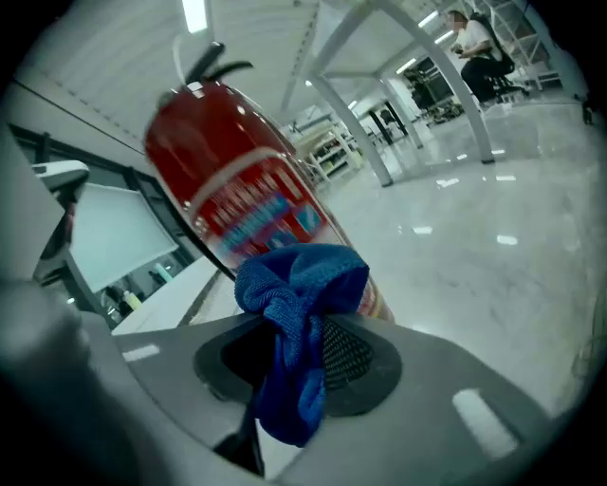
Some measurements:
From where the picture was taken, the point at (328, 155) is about 3.73 meters away.
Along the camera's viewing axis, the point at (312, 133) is 1.47 meters out.
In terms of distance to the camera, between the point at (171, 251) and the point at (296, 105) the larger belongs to the point at (296, 105).
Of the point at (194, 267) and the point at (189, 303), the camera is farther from the point at (194, 267).
